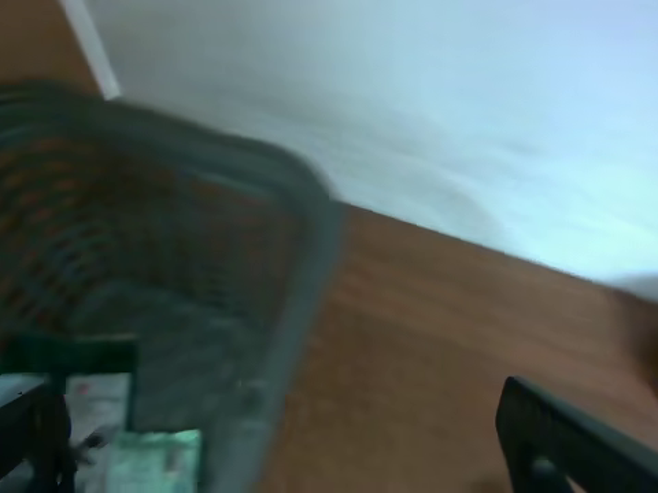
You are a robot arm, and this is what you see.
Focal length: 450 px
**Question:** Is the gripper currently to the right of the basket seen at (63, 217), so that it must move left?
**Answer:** yep

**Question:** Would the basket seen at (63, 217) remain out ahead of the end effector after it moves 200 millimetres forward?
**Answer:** yep

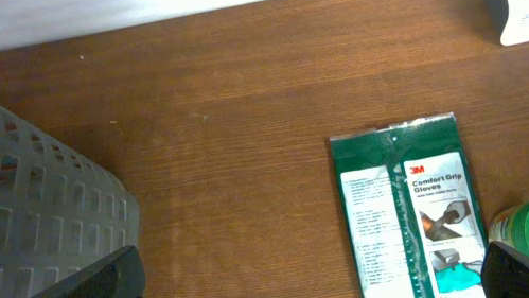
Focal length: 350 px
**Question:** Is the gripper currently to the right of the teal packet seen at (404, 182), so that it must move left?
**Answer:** nope

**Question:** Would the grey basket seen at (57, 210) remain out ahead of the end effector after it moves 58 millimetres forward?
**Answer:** yep

